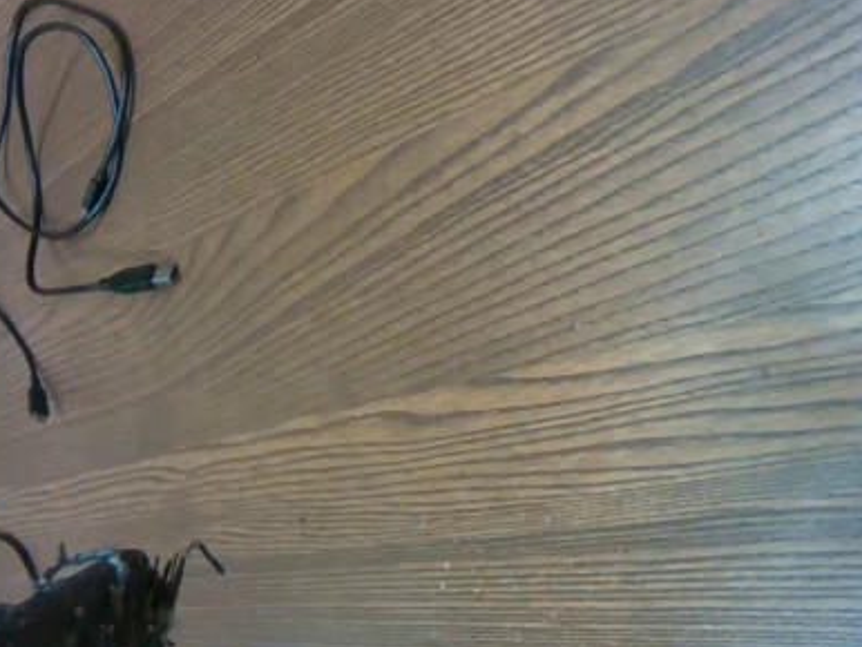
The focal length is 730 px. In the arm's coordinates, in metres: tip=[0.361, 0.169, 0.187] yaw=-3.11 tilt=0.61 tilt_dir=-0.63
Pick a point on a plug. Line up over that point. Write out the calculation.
Plug: at (152, 275)
Going straight down, the gripper lands at: (795, 389)
Gap right in the picture ≈ -0.377 m
Gap up in the picture ≈ 0.041 m
Picture right, in the arm's axes = (cos(yaw), sin(yaw)) = (cos(-3.11), sin(-3.11)) = (-1.000, -0.032)
Picture up, in the arm's axes = (-sin(yaw), cos(yaw)) = (0.032, -1.000)
Move = gap right × picture right + gap up × picture up = -0.377 × (-1.000, -0.032) + 0.041 × (0.032, -1.000) = (0.378, -0.029) m
New position = tip + move = (0.361, 0.169) + (0.378, -0.029) = (0.739, 0.140) m
Distance to move = √(0.378² + (-0.029)²) = 0.379 m
Lined up before moving (within 0.02 m)? 0.379 ≥ 0.02, so no
